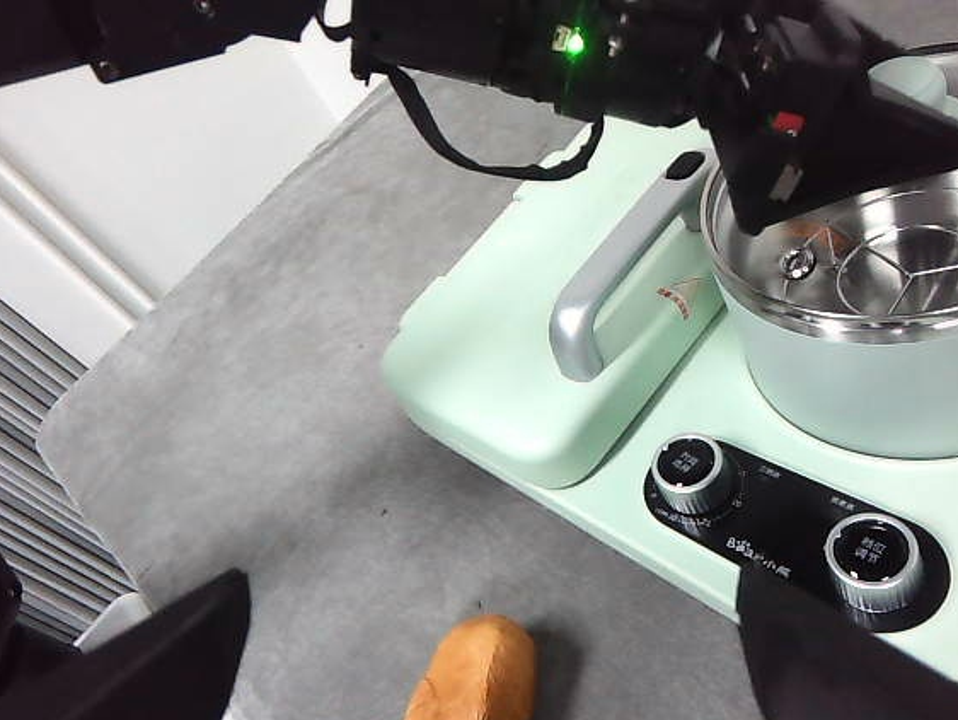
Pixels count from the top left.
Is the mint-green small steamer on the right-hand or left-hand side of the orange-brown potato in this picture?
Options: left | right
right

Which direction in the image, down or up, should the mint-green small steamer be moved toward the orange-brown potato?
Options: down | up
down

